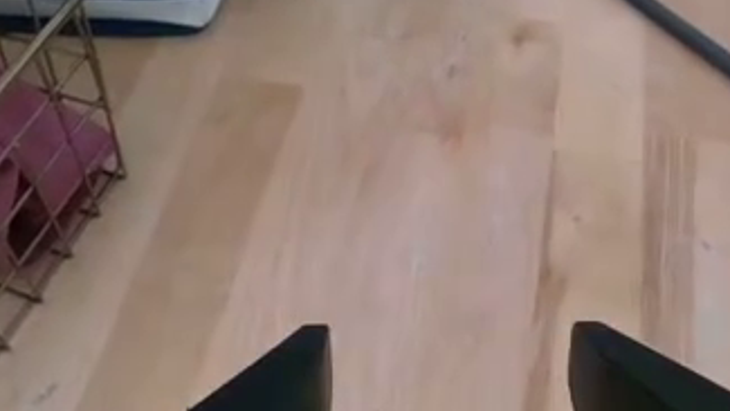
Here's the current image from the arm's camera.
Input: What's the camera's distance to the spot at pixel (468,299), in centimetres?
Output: around 33.3 centimetres
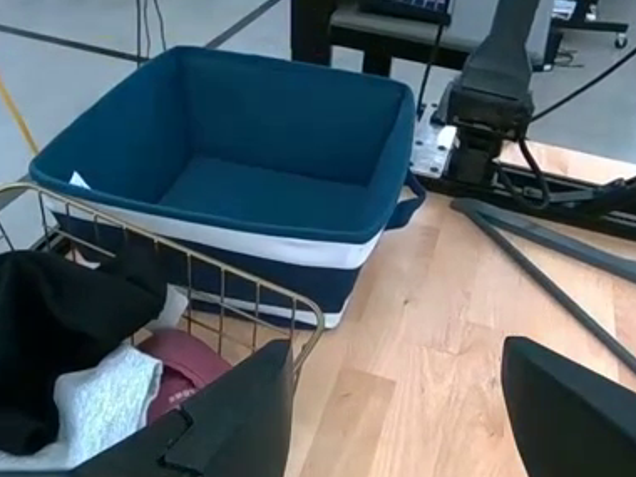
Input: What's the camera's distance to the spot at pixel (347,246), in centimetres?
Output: around 39.5 centimetres
